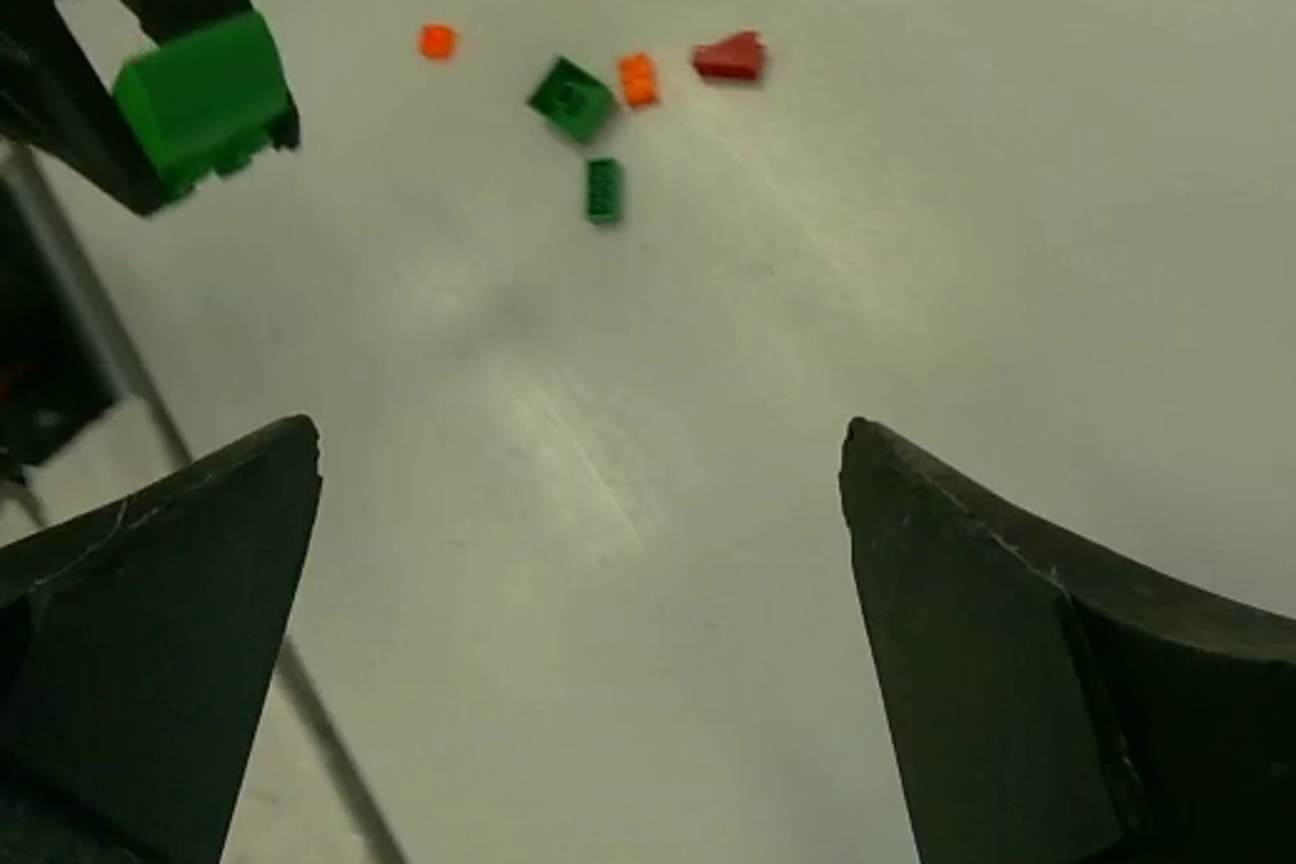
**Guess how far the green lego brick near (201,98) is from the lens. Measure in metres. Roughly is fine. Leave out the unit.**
0.21

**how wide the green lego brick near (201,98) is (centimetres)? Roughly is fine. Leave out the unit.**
3

